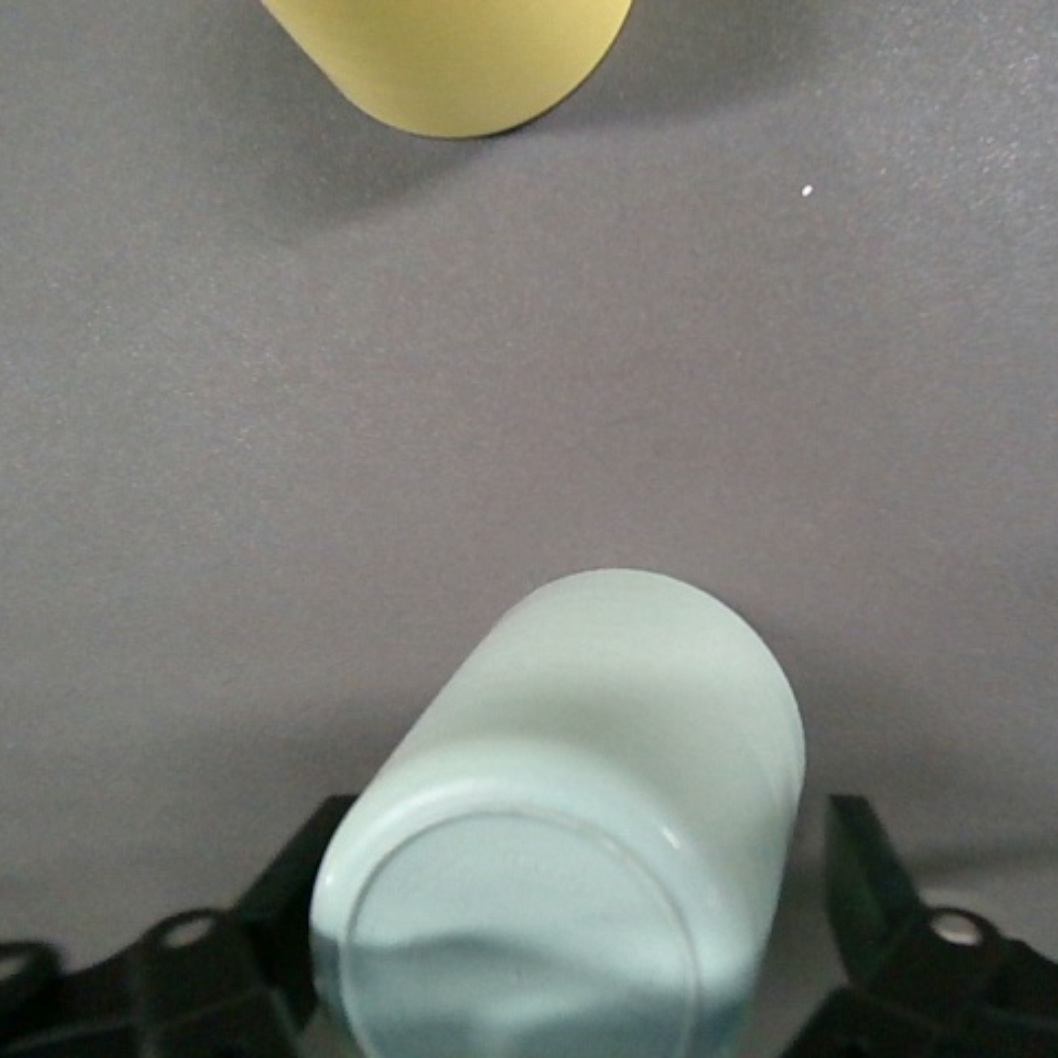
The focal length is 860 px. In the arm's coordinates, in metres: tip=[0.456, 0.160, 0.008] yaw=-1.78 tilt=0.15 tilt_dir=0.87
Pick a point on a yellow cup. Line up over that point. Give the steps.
Yellow cup: pixel (437, 67)
Where the gripper would land: (580, 842)
Error right in the image ≈ -0.021 m
Error up in the image ≈ 0.144 m
Image right, in the arm's axes = (cos(yaw), sin(yaw)) = (cos(-1.78), sin(-1.78)) = (-0.208, -0.978)
Image up, in the arm's axes = (-sin(yaw), cos(yaw)) = (0.978, -0.208)
Move = error right · image right + error up · image up = -0.021 · (-0.208, -0.978) + 0.144 · (0.978, -0.208) = (0.145, -0.009) m
Target = tip + move = (0.456, 0.160) + (0.145, -0.009) = (0.601, 0.151) m
Length of the move = √(0.145² + (-0.009)²) = 0.145 m
Lined up already (within 0.02 m)? 0.145 ≥ 0.02, so no
